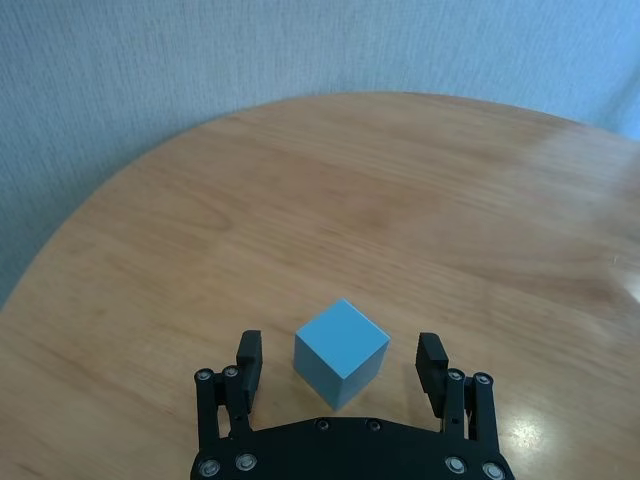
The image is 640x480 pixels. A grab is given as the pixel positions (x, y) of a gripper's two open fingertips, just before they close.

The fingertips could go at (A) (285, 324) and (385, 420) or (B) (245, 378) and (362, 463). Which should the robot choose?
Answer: A

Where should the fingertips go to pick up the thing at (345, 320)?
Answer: [[298, 324], [379, 412]]

